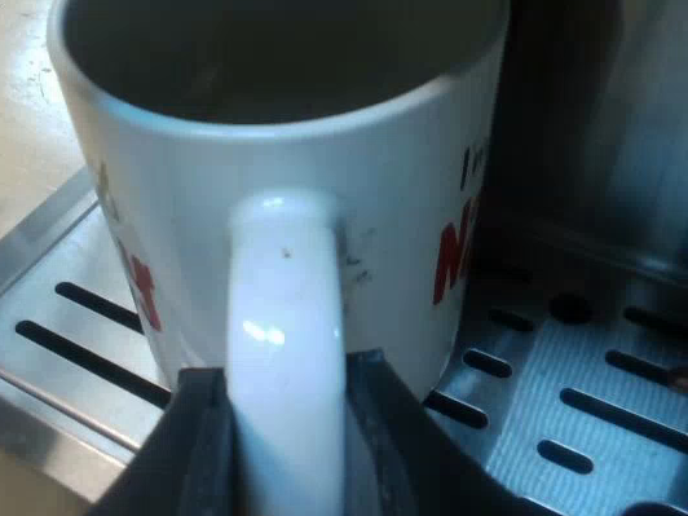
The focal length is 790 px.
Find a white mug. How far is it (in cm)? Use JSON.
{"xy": [278, 82], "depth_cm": 18.8}
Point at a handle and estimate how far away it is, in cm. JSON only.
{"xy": [287, 356], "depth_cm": 10.3}
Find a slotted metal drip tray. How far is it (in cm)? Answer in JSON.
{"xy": [34, 392], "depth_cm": 19.9}
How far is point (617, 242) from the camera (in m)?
0.21
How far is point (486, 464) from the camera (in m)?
0.18
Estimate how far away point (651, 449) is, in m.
0.18
